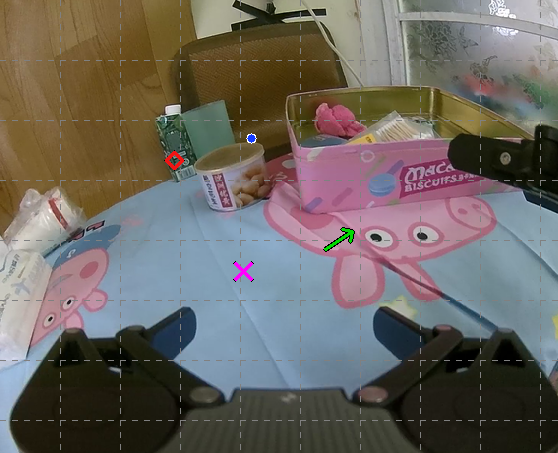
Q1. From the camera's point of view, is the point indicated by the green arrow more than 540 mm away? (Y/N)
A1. N

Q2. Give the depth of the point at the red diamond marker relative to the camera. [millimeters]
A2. 452 mm

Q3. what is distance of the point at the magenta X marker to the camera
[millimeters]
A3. 232 mm

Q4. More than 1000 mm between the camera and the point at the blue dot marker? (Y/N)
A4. N

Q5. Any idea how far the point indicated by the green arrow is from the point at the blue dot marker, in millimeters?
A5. 367 mm

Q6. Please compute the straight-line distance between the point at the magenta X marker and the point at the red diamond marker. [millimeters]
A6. 305 mm

